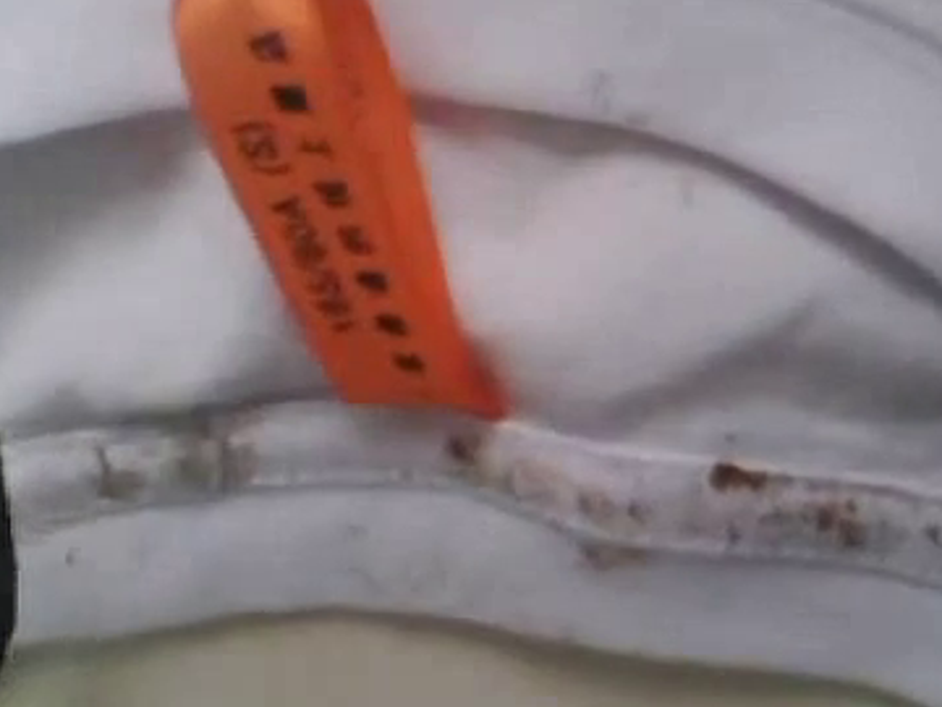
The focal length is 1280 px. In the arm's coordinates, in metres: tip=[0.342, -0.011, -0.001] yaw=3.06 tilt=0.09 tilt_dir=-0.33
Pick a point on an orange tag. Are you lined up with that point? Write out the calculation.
Orange tag: pixel (302, 111)
Spot straight below the gripper: (538, 444)
Offset right in the image: about -0.020 m
Offset up in the image: about 0.037 m
Image right, in the arm's axes = (cos(yaw), sin(yaw)) = (cos(3.06), sin(3.06)) = (-0.997, 0.082)
Image up, in the arm's axes = (-sin(yaw), cos(yaw)) = (-0.082, -0.997)
Move = offset right * image right + offset up * image up = -0.020 * (-0.997, 0.082) + 0.037 * (-0.082, -0.997) = (0.017, -0.039) m
Target = tip + move = (0.342, -0.011) + (0.017, -0.039) = (0.359, -0.050) m
Distance to move = sqrt(0.017^2 + (-0.039)^2) = 0.043 m
Lined up (within 0.02 m)? 0.043 >= 0.02, so no
